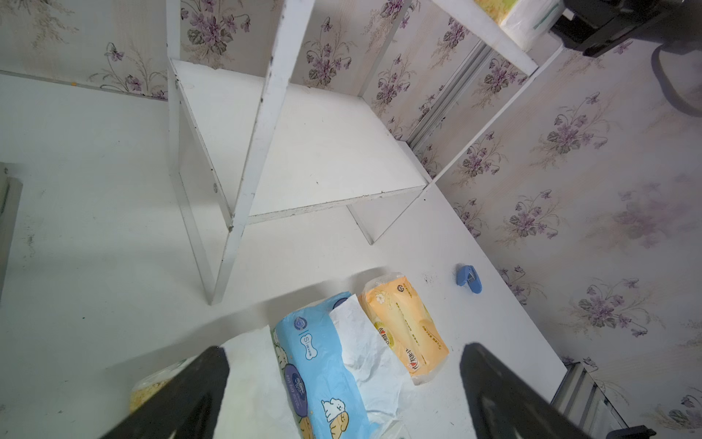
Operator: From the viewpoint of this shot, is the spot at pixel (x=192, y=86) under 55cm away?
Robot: yes
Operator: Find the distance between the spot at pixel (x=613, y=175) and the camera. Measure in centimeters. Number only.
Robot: 53.6
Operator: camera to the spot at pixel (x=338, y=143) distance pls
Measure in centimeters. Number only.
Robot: 31.6
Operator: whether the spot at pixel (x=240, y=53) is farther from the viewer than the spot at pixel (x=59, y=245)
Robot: yes
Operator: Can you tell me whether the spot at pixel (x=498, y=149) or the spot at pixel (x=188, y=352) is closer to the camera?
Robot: spot at pixel (x=188, y=352)
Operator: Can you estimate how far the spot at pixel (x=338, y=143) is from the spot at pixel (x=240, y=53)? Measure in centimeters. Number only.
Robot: 32.0
